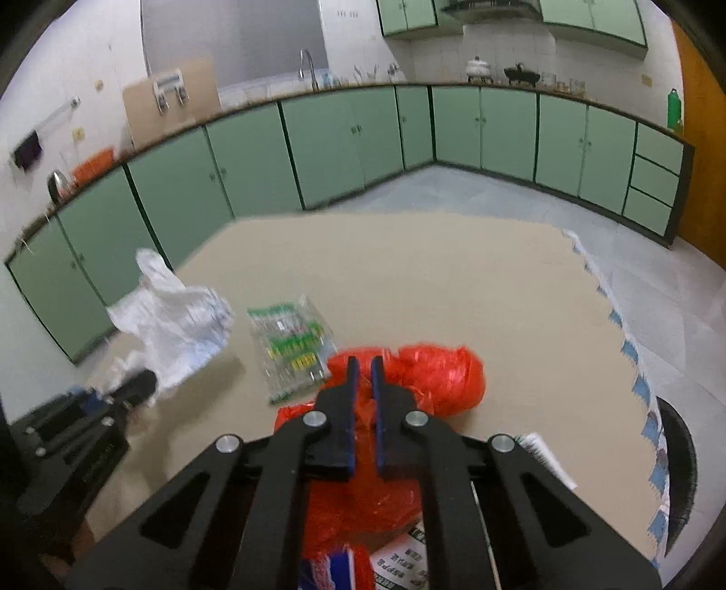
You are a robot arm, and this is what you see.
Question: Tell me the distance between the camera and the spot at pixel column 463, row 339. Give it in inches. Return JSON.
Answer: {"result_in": 7.9}

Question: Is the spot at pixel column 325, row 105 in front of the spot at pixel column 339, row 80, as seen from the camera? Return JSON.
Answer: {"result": true}

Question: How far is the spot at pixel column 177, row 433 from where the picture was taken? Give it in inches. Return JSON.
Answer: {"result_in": 6.4}

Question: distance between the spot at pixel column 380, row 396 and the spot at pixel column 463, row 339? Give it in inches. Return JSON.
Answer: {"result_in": 4.9}

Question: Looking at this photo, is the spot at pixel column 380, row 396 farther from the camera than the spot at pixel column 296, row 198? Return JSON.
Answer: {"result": false}

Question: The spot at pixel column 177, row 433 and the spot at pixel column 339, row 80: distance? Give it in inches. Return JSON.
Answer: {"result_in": 98.0}

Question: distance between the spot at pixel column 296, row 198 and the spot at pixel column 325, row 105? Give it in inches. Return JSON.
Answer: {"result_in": 24.0}

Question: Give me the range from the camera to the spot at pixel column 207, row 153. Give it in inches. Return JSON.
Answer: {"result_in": 42.6}

